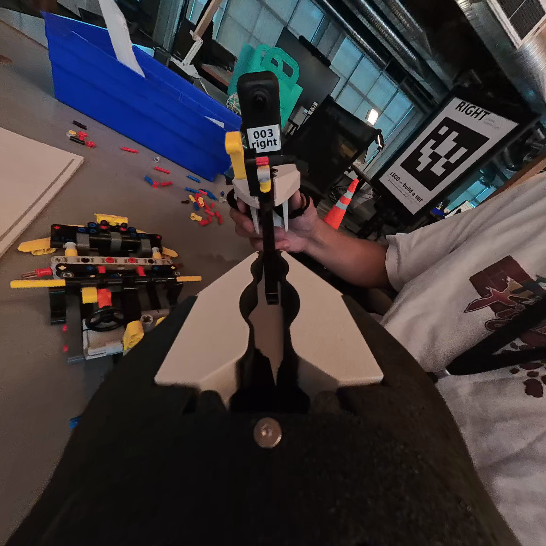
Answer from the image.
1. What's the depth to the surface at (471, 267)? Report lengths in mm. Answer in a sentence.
The estimated depth of the surface at (471, 267) from the camera is 306 millimetres.
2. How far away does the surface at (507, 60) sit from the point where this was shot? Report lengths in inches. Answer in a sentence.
From the lens, the surface at (507, 60) is about 110.8 inches away.
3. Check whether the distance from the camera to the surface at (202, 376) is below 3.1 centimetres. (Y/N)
N
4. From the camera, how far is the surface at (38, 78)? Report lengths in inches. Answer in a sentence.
The surface at (38, 78) has a depth from the camera of 15.0 inches.
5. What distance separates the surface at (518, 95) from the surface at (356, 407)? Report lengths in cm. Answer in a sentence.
The direct distance between the surface at (518, 95) and the surface at (356, 407) works out to 594.5 centimetres.
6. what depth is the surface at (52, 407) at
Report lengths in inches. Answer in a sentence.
Looking through the camera, the surface at (52, 407) is about 5.4 inches away.
